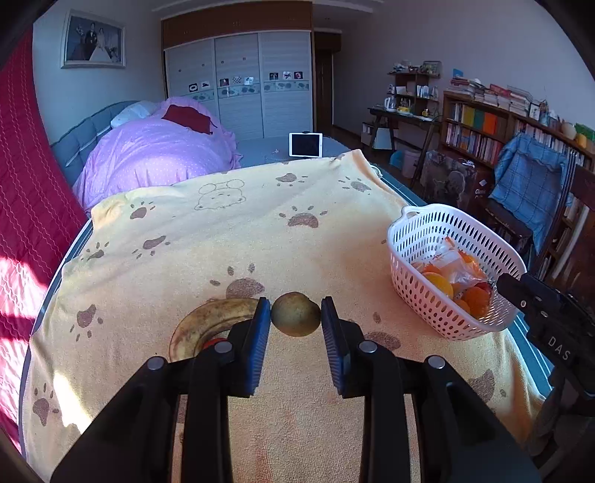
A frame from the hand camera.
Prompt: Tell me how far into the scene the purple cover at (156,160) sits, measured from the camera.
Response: I'd estimate 83.3 cm.

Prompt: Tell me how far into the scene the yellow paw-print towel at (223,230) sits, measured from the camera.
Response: I'd estimate 32.7 cm.

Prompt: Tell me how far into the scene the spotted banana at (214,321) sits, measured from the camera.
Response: I'd estimate 19.7 cm.

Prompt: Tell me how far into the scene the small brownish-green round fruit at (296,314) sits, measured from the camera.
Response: I'd estimate 12.2 cm.

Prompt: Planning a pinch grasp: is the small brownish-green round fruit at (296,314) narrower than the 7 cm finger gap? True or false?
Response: True

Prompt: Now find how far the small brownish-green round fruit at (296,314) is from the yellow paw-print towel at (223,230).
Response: 23.8 cm

